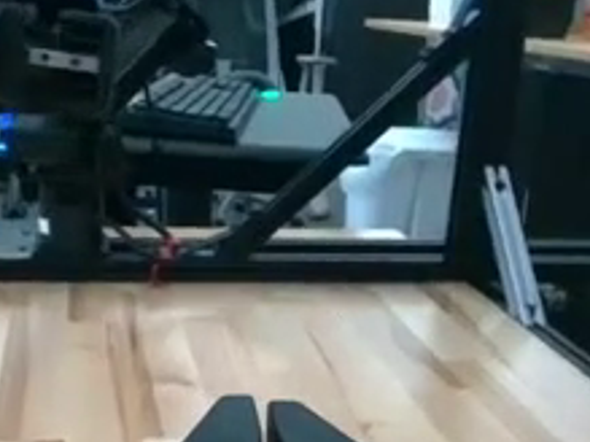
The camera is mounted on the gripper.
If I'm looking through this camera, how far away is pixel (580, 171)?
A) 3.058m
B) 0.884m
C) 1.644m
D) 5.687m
A

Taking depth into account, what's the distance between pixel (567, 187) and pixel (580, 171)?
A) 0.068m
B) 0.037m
A

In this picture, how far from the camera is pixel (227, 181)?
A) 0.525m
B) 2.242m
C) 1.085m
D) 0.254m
C

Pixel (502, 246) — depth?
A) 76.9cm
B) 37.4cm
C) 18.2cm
A

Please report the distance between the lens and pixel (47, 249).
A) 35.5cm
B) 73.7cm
B

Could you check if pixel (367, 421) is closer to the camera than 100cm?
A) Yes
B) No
A

